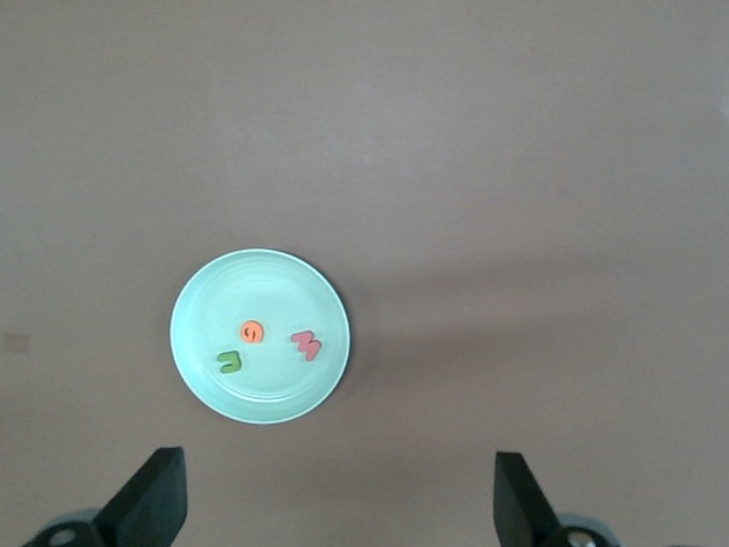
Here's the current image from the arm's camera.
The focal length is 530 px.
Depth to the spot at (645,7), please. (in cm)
approx. 53.7 cm
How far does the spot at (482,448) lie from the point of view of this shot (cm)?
approx. 61.2 cm
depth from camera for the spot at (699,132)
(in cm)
approx. 55.0 cm
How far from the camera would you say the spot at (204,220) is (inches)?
approx. 23.4 in
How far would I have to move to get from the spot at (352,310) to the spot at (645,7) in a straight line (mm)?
approx. 450 mm
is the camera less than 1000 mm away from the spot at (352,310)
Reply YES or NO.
YES
